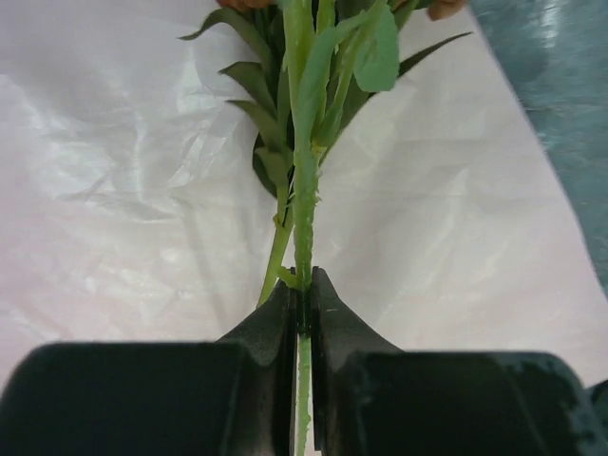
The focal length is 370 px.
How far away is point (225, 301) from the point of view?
0.21 metres

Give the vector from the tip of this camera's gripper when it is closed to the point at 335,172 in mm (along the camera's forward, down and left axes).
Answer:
(26, -45, -14)

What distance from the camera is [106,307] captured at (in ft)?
0.68

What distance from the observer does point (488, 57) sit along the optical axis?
0.503ft

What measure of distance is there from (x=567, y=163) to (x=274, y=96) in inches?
5.99

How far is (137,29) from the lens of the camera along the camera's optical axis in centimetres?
13.5

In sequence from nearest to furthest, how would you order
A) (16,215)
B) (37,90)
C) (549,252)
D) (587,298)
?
(37,90) < (16,215) < (549,252) < (587,298)

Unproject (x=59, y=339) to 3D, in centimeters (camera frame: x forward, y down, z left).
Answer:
(21.7, 6.5, 14.8)

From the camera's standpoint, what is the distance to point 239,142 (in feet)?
0.54

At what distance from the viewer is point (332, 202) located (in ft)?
0.61

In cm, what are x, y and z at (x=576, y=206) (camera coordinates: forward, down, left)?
(20.3, -1.2, -14.7)

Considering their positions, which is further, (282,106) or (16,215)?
(16,215)

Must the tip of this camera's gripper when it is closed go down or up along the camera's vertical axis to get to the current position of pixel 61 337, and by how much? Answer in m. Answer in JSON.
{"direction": "down", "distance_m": 0.045}

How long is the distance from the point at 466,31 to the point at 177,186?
0.14 meters

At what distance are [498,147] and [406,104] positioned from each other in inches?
2.03

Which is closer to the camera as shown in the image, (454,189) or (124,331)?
(454,189)

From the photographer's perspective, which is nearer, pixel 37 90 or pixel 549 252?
pixel 37 90

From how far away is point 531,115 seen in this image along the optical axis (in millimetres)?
171

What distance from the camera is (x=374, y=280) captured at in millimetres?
215

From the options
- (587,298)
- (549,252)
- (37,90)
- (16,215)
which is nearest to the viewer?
(37,90)

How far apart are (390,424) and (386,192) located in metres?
0.16

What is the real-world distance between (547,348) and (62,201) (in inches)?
12.67

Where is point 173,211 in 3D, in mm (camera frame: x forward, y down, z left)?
(177, -9, 65)

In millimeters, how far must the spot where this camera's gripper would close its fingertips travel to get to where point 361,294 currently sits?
80

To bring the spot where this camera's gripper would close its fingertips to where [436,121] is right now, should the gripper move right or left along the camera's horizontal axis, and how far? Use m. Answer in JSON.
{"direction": "right", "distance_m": 0.058}

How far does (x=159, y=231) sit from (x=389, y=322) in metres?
0.15

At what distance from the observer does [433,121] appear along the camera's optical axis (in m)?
0.17
